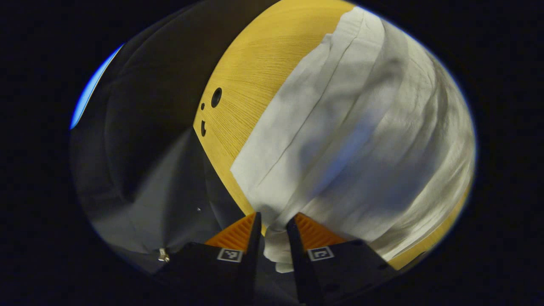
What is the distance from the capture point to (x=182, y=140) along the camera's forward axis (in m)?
0.384

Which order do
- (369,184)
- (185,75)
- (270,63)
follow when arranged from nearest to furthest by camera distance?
(369,184), (270,63), (185,75)

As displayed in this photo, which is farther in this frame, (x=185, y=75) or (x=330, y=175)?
(x=185, y=75)

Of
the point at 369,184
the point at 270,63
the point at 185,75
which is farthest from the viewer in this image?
the point at 185,75

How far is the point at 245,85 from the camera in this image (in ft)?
0.688

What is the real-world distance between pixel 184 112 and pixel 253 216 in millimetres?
401

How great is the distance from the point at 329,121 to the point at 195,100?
407mm

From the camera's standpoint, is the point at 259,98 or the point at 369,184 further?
the point at 259,98

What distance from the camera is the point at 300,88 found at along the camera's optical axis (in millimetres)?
123

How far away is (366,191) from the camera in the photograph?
79 mm

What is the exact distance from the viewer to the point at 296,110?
12.8 cm

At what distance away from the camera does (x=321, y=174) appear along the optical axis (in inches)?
4.06

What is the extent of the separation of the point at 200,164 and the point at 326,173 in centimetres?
43.6

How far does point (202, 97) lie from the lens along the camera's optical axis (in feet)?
1.156

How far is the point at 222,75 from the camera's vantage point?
270 mm

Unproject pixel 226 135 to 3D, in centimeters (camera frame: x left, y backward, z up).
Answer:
(8.6, -24.8, 4.5)

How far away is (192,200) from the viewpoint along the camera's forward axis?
0.385m

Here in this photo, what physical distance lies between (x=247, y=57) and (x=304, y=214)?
320 millimetres

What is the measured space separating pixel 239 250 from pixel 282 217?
0.064m

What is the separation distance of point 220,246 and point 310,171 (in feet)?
0.327

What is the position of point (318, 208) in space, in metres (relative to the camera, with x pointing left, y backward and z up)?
(-0.041, -0.107, -0.052)

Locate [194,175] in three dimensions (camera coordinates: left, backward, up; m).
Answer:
(0.262, -0.408, -0.076)

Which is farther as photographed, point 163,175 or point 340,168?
point 163,175
